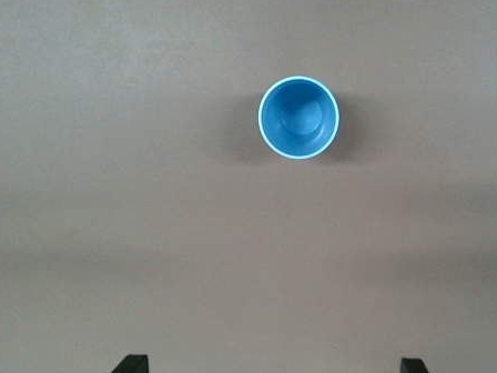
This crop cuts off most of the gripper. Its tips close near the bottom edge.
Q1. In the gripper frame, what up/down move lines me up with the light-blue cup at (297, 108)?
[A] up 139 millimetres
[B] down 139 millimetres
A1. A

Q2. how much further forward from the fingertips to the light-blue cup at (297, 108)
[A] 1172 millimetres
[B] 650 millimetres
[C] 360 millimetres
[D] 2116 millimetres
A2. C

